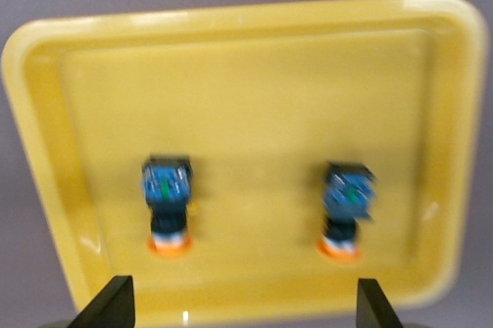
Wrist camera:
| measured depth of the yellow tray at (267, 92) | 30 centimetres |
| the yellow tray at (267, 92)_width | 34 centimetres |
